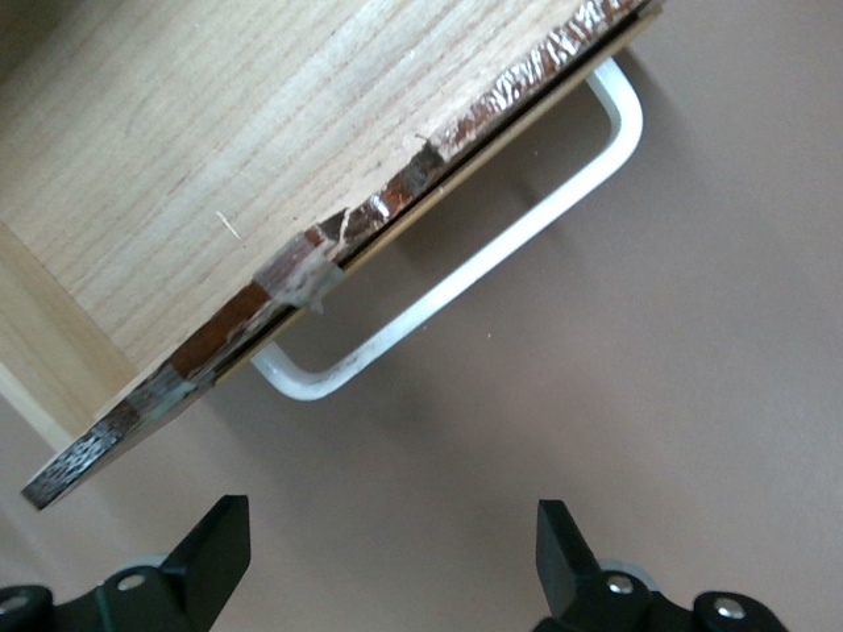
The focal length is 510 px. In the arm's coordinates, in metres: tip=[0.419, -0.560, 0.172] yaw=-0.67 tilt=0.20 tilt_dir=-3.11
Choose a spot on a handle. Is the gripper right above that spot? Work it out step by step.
Handle: at (460, 283)
Where the gripper would land: (452, 354)
Offset right in the picture ≈ 0.017 m
Offset up in the picture ≈ 0.067 m
Picture right, in the arm's axes = (cos(yaw), sin(yaw)) = (cos(-0.67), sin(-0.67)) = (0.784, -0.621)
Picture up, in the arm's axes = (-sin(yaw), cos(yaw)) = (0.621, 0.784)
Move = offset right * picture right + offset up * picture up = 0.017 * (0.784, -0.621) + 0.067 * (0.621, 0.784) = (0.055, 0.042) m
New position = tip + move = (0.419, -0.560) + (0.055, 0.042) = (0.474, -0.518) m
Distance to move = sqrt(0.055^2 + 0.042^2) = 0.069 m
Lined up (within 0.02 m)? 0.069 >= 0.02, so no
